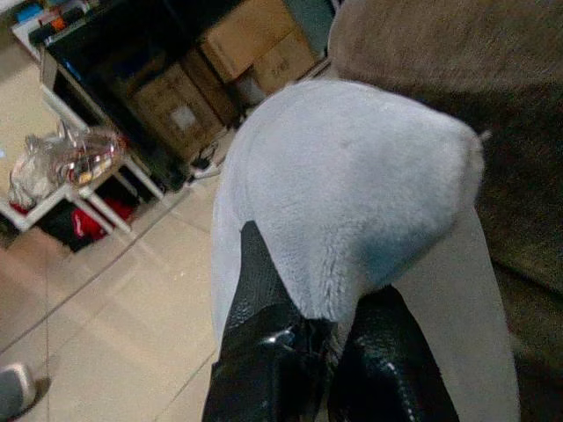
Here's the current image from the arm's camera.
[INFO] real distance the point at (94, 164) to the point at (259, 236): 149cm.
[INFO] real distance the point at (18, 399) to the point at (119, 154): 84cm.
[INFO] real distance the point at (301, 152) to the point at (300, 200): 1cm.
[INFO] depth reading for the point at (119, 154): 138cm.
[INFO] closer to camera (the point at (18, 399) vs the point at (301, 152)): The point at (301, 152).
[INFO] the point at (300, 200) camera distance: 6cm.
